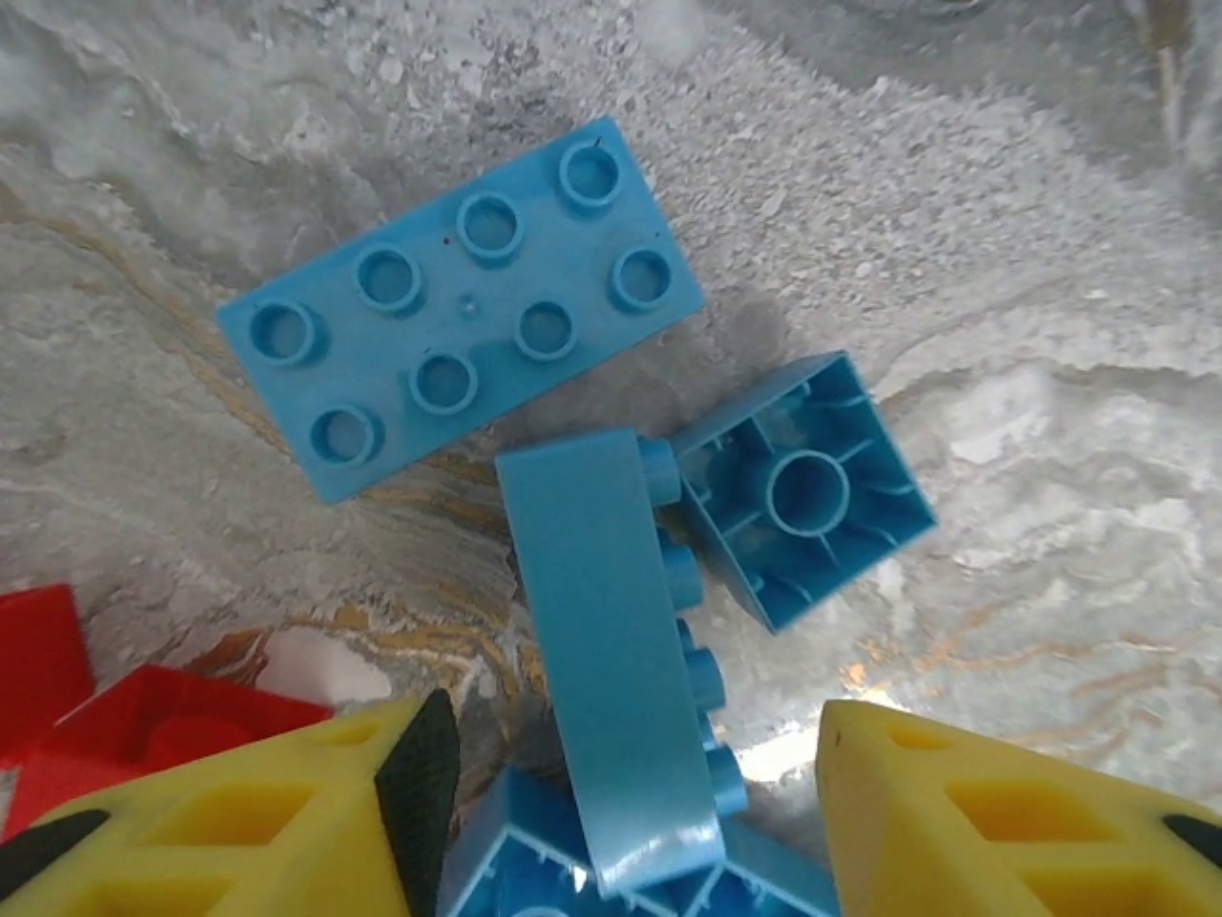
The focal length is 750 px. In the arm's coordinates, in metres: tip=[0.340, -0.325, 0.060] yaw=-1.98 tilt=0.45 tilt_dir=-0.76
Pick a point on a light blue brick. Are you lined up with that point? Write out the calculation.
Light blue brick: at (608, 650)
Spot straight below the gripper: (620, 716)
Error right in the image ~ -0.002 m
Error up in the image ~ 0.009 m
Image right, in the arm's axes = (cos(yaw), sin(yaw)) = (cos(-1.98), sin(-1.98)) = (-0.398, -0.917)
Image up, in the arm's axes = (-sin(yaw), cos(yaw)) = (0.917, -0.398)
Move = error right * image right + error up * image up = -0.002 * (-0.398, -0.917) + 0.009 * (0.917, -0.398) = (0.009, -0.002) m
New position = tip + move = (0.340, -0.325) + (0.009, -0.002) = (0.349, -0.327) m
Distance to move = sqrt(0.009**2 + (-0.002)**2) = 0.009 m
Lined up (within 0.02 m)? 0.009 < 0.02, so yes
